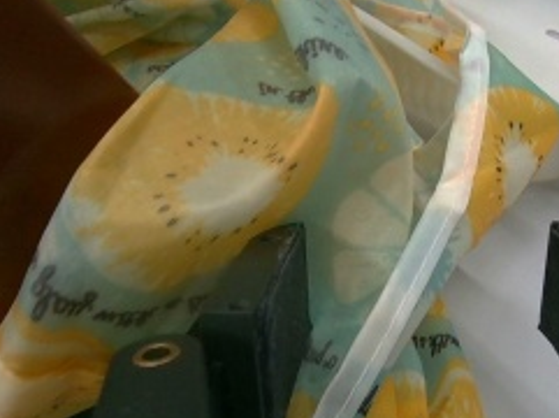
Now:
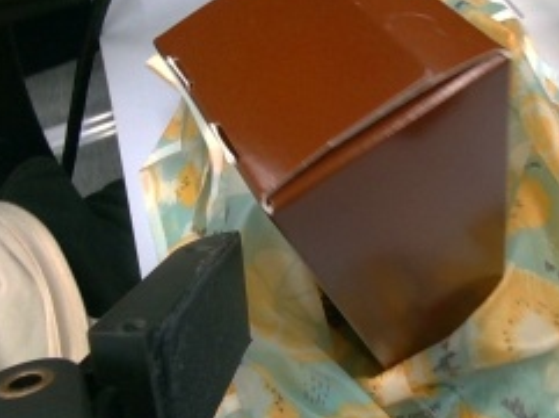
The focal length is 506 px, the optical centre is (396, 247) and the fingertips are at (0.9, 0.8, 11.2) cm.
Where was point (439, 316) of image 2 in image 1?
[24, 210]
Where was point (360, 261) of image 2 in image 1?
out of view
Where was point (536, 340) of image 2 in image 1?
[229, 192]
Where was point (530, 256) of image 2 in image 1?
[219, 77]
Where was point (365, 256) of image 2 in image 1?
out of view
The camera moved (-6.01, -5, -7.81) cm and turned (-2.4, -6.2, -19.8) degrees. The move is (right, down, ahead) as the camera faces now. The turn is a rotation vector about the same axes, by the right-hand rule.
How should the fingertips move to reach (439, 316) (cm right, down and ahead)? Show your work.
Match in image 1: (24, 210)
Lens distortion: small
Without the rotation = (24, 210) rotated by (2.4, 6.2, 19.8) degrees = (134, 84)
Parallax in x = 134 - 439 = -305 px
Pixels from centre = 134 - 396 = -262 px
Depth = (focal length · move right - pixels from centre · move ahead) / parallax = (506 · (-6.01) - (-262) · (-7.81)) / (-305) = (-3041.06 - 2046.22) / (-305) = -5087.28 / (-305) = 16.7 cm
Right of the camera = (x - centre x) · depth / focal length = (439 - 396) · 16.7 / 506 = 1.4 cm
Down from the camera = (y - centre y) · depth / focal length = (316 - 247) · 16.7 / 506 = 2.3 cm
From the fingertips = (right, down, depth) - fingertips = (1.4, 2.3, 16.7) - (0.9, 0.8, 11.2) = (0.5, 1.5, 5.5) cm
Between the fingers? no
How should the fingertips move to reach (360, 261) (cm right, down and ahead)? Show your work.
Match in image 1: out of view, so can't triangulate
Estimated depth ≈ 12.0 cm
Right of the camera = (x - centre x) · depth / focal length = (360 - 396) · 12.0 / 506 = -0.9 cm
Down from the camera = (y - centre y) · depth / focal length = (261 - 247) · 12.0 / 506 = 0.3 cm
From the fingertips = (right, down, depth) - fingertips = (-0.9, 0.3, 12.0) - (0.9, 0.8, 11.2) = (-1.8, -0.5, 0.8) cm
Between the fingers? maybe
